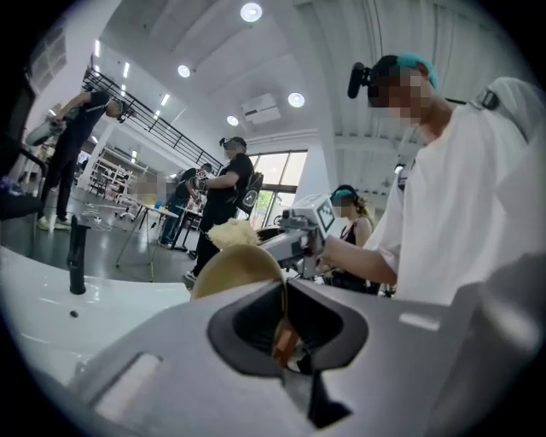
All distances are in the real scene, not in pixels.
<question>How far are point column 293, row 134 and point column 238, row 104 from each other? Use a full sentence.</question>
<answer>A string stretched from point column 293, row 134 to point column 238, row 104 would measure 274.1 cm.</answer>
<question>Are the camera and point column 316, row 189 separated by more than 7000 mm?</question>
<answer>no</answer>
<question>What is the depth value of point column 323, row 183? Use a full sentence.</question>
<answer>Point column 323, row 183 appears at a camera distance of 387.8 cm.</answer>
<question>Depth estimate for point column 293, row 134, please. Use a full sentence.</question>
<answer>Point column 293, row 134 appears at a camera distance of 469.1 cm.</answer>
